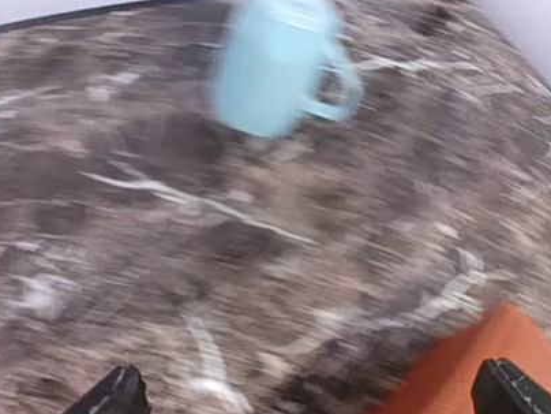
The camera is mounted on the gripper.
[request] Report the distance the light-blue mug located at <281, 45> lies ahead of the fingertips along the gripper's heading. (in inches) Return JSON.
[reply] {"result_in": 10.1}
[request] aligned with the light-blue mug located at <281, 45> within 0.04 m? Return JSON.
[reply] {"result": true}
